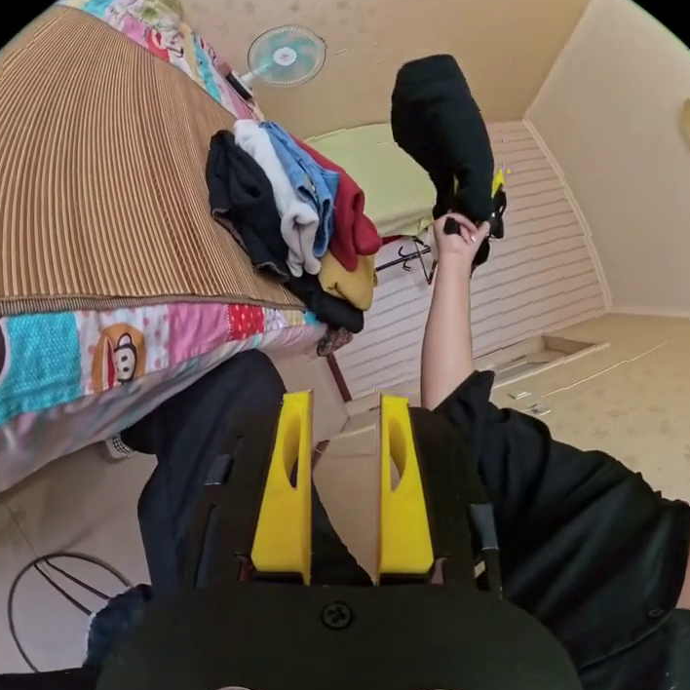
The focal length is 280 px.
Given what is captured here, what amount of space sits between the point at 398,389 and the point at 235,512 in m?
2.555

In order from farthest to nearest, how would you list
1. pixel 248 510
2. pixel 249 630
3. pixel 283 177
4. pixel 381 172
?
pixel 381 172, pixel 283 177, pixel 248 510, pixel 249 630

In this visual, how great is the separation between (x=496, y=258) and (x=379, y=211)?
1.253 metres

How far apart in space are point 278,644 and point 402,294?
2.592 metres

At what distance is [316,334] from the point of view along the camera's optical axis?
36.16 inches

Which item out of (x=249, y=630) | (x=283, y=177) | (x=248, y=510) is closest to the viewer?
(x=249, y=630)

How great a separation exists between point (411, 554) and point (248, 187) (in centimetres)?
62.9

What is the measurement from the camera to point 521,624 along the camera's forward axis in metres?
0.030

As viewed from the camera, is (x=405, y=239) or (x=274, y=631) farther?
(x=405, y=239)

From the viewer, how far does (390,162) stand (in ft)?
6.475

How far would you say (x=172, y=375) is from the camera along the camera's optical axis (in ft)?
1.019

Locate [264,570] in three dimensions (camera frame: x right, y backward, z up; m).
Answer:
(-0.020, -0.050, -0.054)

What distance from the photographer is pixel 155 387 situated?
0.293 metres

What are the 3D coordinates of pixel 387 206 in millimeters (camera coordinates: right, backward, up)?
(311, -1988, 1066)

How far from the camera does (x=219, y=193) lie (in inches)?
19.04

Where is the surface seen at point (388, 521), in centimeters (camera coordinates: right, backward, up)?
(1.2, -6.3, -4.7)

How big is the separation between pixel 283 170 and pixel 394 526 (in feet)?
2.088

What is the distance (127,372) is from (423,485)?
28.7cm

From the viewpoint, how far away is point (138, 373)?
0.242 meters

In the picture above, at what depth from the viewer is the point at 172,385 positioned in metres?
0.334

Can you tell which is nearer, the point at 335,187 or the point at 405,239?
the point at 335,187

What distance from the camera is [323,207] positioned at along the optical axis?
0.544m

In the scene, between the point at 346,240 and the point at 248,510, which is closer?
the point at 248,510
